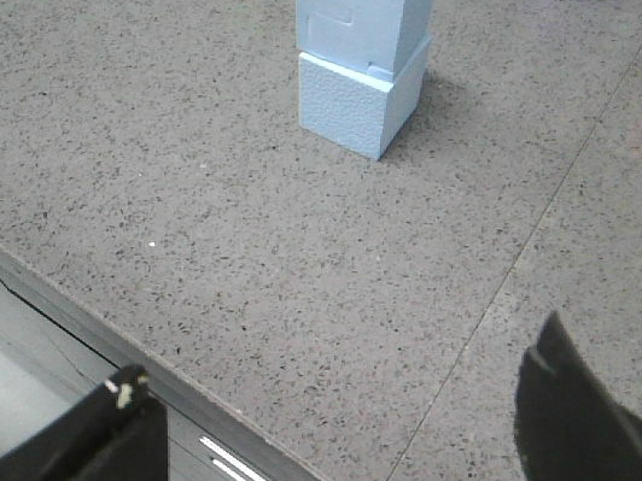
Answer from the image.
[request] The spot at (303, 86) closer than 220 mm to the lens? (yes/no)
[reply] no
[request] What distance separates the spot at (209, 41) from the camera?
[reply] Approximately 438 mm.
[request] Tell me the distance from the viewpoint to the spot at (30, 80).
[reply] It's about 409 mm away.
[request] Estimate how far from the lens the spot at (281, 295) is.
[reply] Its depth is about 327 mm.
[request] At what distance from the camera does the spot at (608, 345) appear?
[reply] The camera is 318 mm from the spot at (608, 345).
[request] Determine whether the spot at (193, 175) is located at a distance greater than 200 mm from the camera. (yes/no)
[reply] yes
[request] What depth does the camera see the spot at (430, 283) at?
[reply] I'd say 335 mm.
